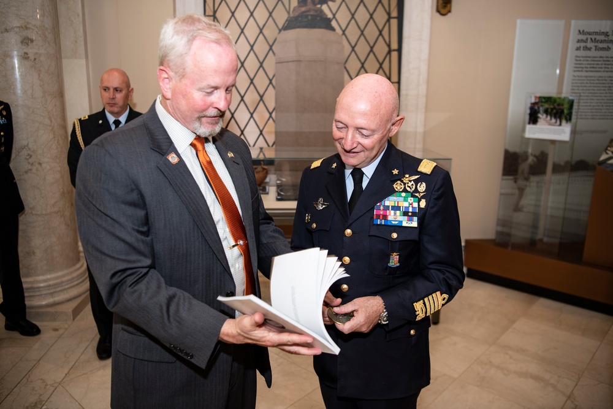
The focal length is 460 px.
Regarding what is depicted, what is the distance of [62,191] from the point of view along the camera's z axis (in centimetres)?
381

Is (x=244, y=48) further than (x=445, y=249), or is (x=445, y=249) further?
(x=244, y=48)

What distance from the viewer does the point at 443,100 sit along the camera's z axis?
5008 millimetres

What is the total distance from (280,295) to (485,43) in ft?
14.9

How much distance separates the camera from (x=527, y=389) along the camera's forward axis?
2996 mm

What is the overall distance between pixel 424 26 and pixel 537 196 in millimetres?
2096

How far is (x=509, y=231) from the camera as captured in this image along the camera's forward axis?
4738mm

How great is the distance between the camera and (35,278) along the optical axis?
381 centimetres

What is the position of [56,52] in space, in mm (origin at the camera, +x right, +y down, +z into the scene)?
(-1995, -1214, 3674)

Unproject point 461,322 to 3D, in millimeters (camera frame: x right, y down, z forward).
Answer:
(1326, 1009, 3924)

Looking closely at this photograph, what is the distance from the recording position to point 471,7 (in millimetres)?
4797

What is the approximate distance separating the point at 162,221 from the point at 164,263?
128 millimetres

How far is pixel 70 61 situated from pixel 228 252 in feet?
12.6

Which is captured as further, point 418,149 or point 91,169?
point 418,149

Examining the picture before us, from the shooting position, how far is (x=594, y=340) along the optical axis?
144 inches

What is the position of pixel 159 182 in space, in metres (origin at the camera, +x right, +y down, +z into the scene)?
(-0.42, -0.06, 1.31)

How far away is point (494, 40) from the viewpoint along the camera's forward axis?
4.89 meters

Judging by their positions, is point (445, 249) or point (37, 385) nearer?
point (445, 249)

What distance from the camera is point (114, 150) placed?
127cm

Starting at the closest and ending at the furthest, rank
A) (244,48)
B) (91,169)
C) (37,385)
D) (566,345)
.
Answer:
(91,169) → (37,385) → (566,345) → (244,48)

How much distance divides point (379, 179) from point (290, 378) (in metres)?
1.99

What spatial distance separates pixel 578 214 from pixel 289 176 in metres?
3.11

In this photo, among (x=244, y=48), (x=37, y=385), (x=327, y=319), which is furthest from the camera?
(x=244, y=48)
